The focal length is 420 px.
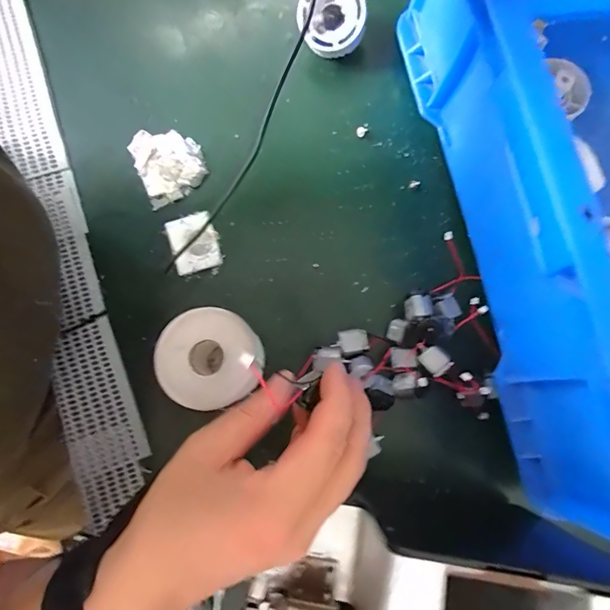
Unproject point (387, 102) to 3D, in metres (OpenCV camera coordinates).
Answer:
(0.072, -0.175, 0.363)

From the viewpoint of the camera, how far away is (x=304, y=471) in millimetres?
160

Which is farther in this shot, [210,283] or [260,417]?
[210,283]

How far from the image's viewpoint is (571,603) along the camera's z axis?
0.179 m

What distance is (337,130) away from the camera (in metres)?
0.363

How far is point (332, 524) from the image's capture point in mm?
237

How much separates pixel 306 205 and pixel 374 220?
0.058 m

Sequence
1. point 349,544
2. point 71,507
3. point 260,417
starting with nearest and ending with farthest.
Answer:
point 260,417, point 349,544, point 71,507

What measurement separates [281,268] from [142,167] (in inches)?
5.63

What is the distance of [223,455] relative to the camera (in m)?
0.180

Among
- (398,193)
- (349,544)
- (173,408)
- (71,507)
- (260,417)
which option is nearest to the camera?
(260,417)

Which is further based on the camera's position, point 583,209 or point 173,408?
point 173,408

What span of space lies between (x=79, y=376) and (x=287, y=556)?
22.9cm

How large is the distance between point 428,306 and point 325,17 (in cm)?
25.6

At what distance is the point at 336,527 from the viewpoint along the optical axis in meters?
0.236

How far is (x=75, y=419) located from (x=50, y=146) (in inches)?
8.74

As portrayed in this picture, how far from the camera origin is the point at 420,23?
34.0 cm

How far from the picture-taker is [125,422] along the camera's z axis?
31.5cm

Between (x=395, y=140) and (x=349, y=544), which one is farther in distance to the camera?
(x=395, y=140)

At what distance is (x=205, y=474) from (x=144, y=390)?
0.166 metres

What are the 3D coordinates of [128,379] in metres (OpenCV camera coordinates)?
(-0.135, 0.057, 0.322)

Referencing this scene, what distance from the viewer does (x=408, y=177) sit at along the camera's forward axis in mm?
354

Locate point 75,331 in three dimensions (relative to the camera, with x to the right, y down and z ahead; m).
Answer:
(-0.177, 0.020, 0.324)
